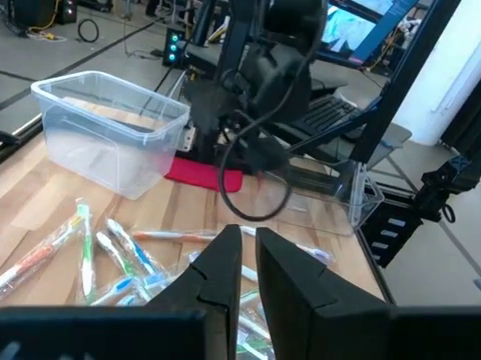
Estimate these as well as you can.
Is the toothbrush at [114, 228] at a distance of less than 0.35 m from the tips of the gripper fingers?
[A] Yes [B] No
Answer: [B] No
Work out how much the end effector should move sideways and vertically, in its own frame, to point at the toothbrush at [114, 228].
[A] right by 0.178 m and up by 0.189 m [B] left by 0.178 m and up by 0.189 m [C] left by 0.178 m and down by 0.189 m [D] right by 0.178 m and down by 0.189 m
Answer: [C] left by 0.178 m and down by 0.189 m
